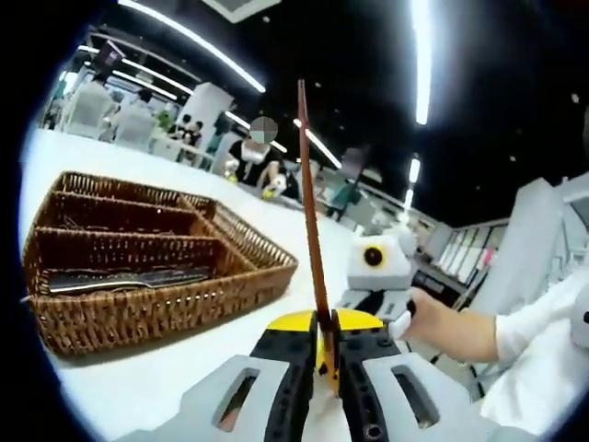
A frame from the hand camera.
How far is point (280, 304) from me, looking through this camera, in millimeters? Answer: 245mm
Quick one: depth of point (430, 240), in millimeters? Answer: 4476mm
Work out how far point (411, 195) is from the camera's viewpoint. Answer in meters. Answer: 4.534m
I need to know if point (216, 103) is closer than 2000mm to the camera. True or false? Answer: false
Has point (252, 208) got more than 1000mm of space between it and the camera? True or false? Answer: false
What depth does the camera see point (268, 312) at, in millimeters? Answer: 216mm
